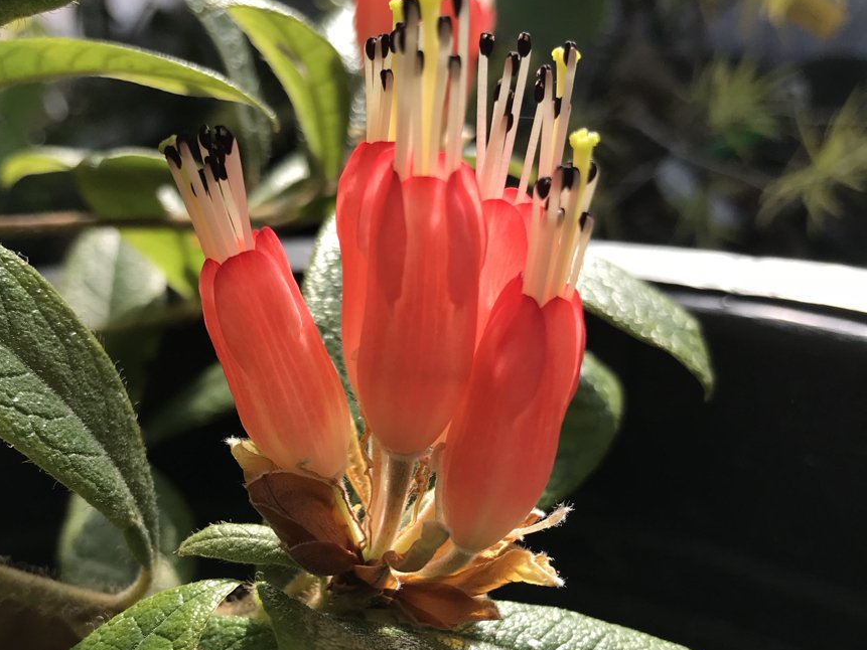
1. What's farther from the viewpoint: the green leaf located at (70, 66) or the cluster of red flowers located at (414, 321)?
The green leaf.
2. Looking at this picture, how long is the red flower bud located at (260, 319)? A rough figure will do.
~1 in.
